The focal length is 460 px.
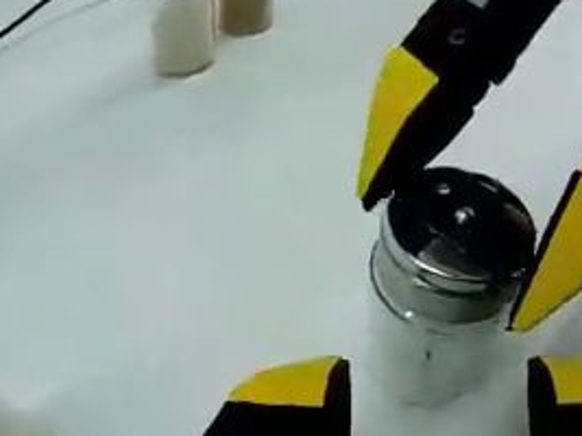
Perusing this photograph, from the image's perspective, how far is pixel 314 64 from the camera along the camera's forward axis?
34.6 cm

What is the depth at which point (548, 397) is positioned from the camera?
7.9cm

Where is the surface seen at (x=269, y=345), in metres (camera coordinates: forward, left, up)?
(0.190, 0.011, -0.053)

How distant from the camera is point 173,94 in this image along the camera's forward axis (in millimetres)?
323

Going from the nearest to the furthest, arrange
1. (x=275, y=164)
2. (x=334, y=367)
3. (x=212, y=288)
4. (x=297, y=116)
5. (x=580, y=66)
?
(x=334, y=367) → (x=212, y=288) → (x=275, y=164) → (x=297, y=116) → (x=580, y=66)

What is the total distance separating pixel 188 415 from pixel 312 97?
0.739 feet

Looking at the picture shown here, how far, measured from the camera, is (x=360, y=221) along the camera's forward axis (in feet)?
0.766

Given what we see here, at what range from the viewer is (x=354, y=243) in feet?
0.737

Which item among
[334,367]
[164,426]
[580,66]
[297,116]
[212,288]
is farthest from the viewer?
[580,66]

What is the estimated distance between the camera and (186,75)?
338mm

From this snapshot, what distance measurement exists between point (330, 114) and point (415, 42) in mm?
180

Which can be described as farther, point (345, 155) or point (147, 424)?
point (345, 155)

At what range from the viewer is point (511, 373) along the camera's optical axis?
0.169 metres

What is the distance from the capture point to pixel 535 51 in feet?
1.218

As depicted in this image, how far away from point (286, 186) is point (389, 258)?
0.455ft

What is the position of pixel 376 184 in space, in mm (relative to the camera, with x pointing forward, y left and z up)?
(134, -25, 10)

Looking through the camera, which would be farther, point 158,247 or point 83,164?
point 83,164

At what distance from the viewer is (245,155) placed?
273mm

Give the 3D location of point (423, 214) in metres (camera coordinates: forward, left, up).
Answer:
(0.116, -0.035, 0.001)

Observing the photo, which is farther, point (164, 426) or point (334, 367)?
point (164, 426)

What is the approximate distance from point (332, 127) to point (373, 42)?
133mm

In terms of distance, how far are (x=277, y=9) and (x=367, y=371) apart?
368 millimetres

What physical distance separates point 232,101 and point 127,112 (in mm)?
78
